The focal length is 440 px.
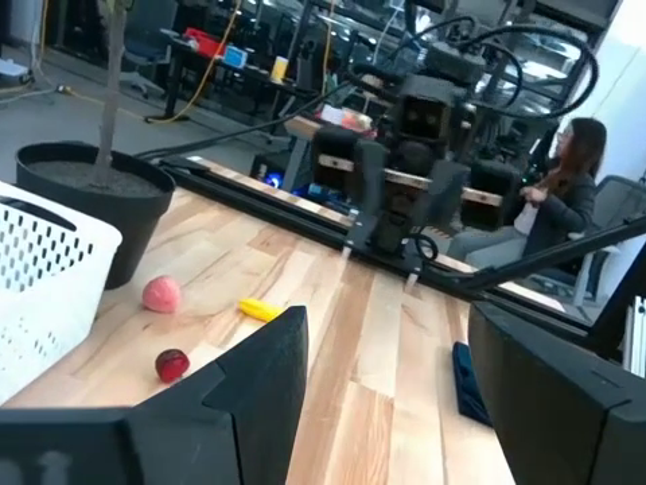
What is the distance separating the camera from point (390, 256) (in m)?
0.674

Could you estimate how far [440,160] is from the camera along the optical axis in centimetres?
38.4

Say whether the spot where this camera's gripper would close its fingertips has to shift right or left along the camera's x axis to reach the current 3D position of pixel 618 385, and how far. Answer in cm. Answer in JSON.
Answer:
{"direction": "right", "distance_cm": 2.8}

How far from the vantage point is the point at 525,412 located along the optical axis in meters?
0.076

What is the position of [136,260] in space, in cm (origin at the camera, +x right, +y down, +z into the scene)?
(-17.2, 1.7, 41.1)

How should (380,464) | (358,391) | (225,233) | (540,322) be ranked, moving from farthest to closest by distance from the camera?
(540,322), (225,233), (358,391), (380,464)

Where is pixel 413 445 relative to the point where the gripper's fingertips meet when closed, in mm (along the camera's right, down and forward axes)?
(58, 144, 238)

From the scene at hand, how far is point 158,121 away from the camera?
411.5 centimetres

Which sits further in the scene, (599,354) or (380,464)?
(599,354)

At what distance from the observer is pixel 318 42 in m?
3.927

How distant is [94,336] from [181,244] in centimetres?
19.6

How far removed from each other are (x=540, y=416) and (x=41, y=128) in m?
3.631

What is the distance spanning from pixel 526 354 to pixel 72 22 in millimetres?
5929

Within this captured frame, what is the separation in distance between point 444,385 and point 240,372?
1.349 feet

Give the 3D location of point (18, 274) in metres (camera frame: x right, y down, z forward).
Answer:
(-0.229, 0.024, 0.339)

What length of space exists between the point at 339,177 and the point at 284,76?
364.7cm

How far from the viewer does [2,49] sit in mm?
3909

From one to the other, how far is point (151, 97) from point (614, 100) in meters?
4.741

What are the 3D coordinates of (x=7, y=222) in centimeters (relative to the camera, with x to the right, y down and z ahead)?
(-23.1, -1.4, 33.0)

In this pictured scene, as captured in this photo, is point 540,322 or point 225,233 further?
point 540,322

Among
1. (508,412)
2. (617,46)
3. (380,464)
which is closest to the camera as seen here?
(508,412)

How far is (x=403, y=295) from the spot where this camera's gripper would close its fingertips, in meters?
0.510

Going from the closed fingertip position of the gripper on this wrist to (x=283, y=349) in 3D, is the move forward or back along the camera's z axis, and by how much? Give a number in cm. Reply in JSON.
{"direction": "back", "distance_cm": 2.9}

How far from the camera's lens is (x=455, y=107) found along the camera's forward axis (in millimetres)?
378

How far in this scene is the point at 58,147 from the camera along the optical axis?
1.312 ft

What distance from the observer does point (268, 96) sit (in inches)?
161.72

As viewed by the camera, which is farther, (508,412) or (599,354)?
(599,354)
